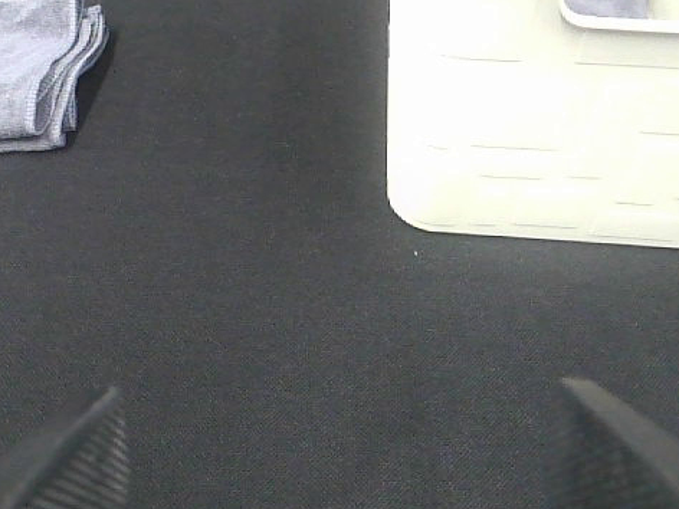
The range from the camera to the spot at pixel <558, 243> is 457 millimeters.
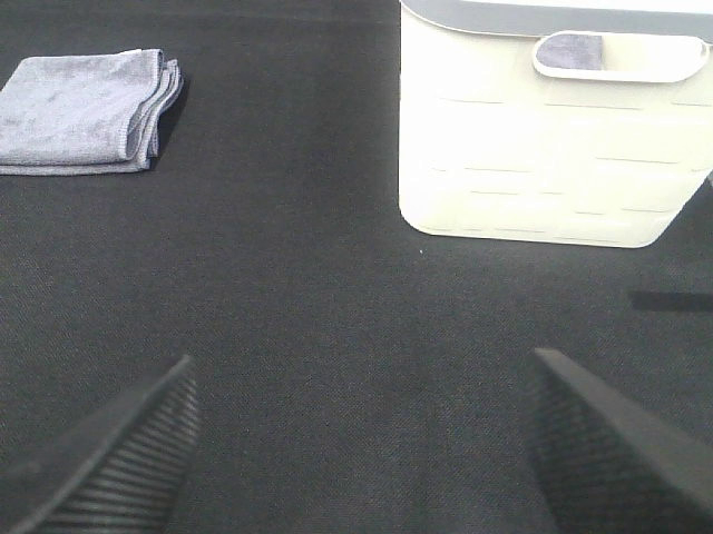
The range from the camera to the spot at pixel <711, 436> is 353 millimeters.
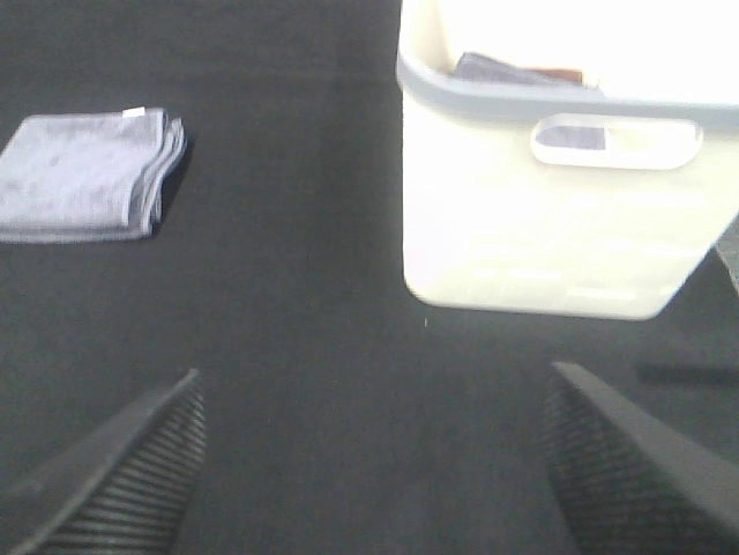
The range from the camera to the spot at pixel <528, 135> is 326 millimeters.
